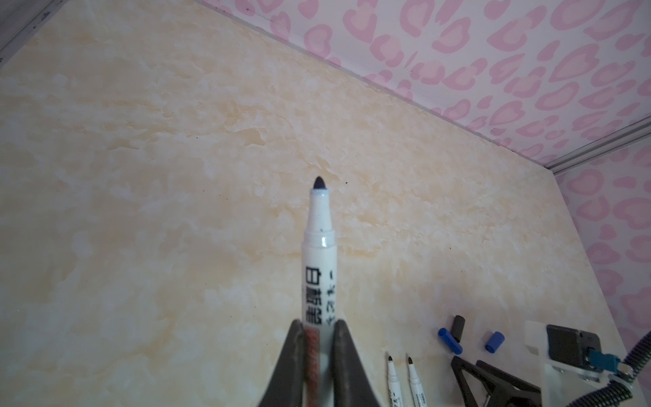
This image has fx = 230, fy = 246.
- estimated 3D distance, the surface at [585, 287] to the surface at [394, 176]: 530mm
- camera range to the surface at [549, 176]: 662mm
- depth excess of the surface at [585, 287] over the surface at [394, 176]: 102mm
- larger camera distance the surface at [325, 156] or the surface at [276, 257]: the surface at [325, 156]
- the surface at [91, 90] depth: 272mm
